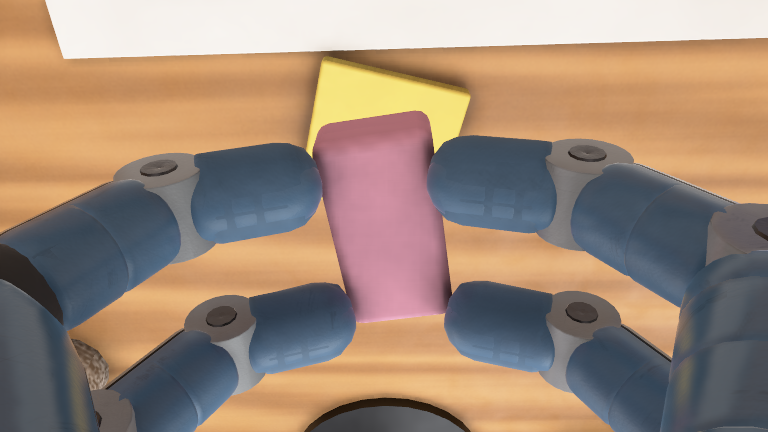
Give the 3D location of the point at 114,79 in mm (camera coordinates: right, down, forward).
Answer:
(-181, -92, 368)

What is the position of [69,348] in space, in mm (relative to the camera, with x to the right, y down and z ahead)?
(-39, 16, 67)

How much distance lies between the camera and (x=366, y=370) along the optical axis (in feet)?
1.643

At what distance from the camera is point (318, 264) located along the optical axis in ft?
1.452

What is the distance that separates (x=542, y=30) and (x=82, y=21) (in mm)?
290

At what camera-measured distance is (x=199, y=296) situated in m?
0.459

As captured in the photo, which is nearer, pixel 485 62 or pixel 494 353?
pixel 494 353

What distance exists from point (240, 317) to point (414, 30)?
27.1 cm

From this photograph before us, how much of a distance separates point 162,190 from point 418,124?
0.052 m

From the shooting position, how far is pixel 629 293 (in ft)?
1.498

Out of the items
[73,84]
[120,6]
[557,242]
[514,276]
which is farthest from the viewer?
[514,276]

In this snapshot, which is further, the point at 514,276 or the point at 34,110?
the point at 514,276

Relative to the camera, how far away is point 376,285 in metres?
0.131

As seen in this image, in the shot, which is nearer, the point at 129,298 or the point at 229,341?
the point at 229,341

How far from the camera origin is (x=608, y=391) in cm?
10.5

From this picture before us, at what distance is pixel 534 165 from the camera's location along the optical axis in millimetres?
99

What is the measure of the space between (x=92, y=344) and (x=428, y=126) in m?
0.475

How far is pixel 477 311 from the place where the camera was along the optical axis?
0.121 m

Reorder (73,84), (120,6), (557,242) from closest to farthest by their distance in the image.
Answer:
(557,242)
(120,6)
(73,84)

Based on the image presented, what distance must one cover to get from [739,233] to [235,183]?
0.081 m

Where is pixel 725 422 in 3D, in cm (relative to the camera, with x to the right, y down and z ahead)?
(3.1, 1.9, 5.0)

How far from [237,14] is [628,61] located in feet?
0.836

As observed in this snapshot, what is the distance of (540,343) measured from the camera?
4.60 inches
